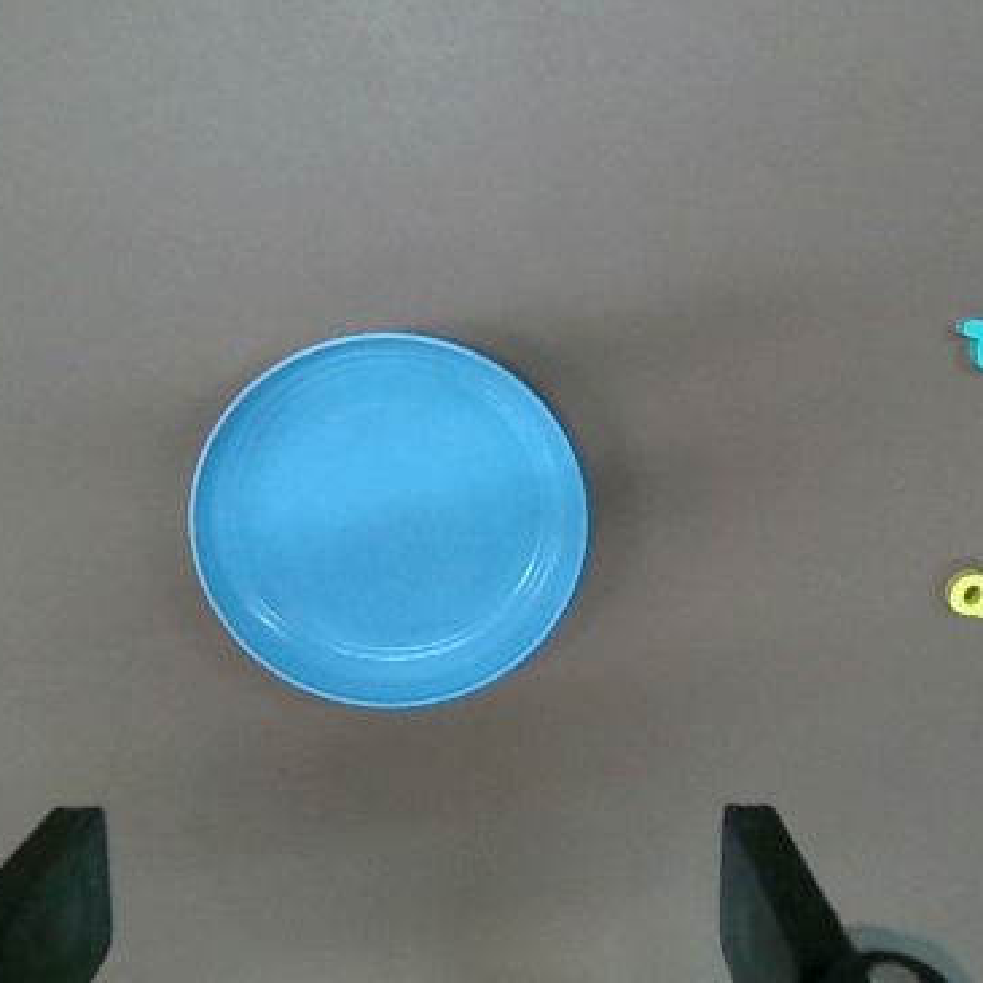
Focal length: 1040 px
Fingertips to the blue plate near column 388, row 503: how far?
~374mm.

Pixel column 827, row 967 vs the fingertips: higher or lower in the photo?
Lower.

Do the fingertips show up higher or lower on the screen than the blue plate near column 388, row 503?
Lower.

